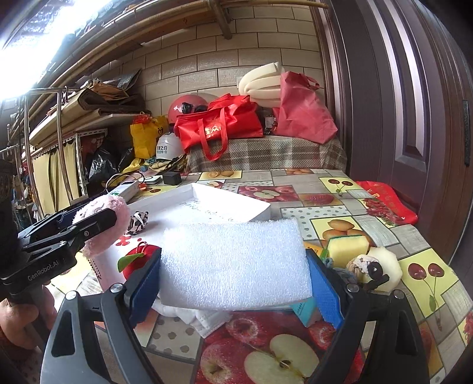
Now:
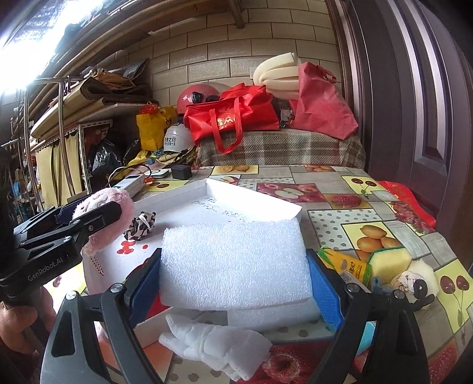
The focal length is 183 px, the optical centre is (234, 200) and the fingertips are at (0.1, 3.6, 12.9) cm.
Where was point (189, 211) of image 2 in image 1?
[177, 211]
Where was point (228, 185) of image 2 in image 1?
[213, 188]
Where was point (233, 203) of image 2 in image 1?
[215, 204]
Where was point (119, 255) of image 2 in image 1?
[117, 247]
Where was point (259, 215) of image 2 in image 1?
[236, 214]
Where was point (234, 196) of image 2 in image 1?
[217, 197]
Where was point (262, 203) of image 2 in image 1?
[241, 203]
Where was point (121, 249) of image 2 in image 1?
[118, 243]
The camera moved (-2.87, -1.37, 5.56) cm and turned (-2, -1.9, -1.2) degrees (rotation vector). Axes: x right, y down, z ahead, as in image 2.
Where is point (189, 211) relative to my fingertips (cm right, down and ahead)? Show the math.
Match in image 1: (177, 211)
Lens distortion: small
Corrected for the turn = (177, 211) rotated by (2, 1.9, 1.2) degrees = (184, 203)
Parallax in y = 203 - 211 = -8 px, too small to triangulate
Depth by eye ~ 36.5 cm
Right of the camera = (x - centre x) * depth / focal length = (189 - 234) * 36.5 / 183 = -9.0 cm
Down from the camera = (y - centre y) * depth / focal length = (211 - 200) * 36.5 / 183 = 2.2 cm
From the fingertips = (right, down, depth) - fingertips = (-9.0, 2.2, 36.5) - (0.1, 3.6, 12.9) = (-9.1, -1.4, 23.6) cm
Between the fingers? no
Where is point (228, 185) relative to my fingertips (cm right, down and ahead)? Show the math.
Match in image 1: (213, 188)
Lens distortion: too large to triangulate
Depth by eye ~ 38.6 cm
Right of the camera = (x - centre x) * depth / focal length = (228 - 234) * 38.6 / 183 = -1.3 cm
Down from the camera = (y - centre y) * depth / focal length = (185 - 200) * 38.6 / 183 = -3.2 cm
From the fingertips = (right, down, depth) - fingertips = (-1.3, -3.2, 38.6) - (0.1, 3.6, 12.9) = (-1.4, -6.8, 25.7) cm
Between the fingers? no
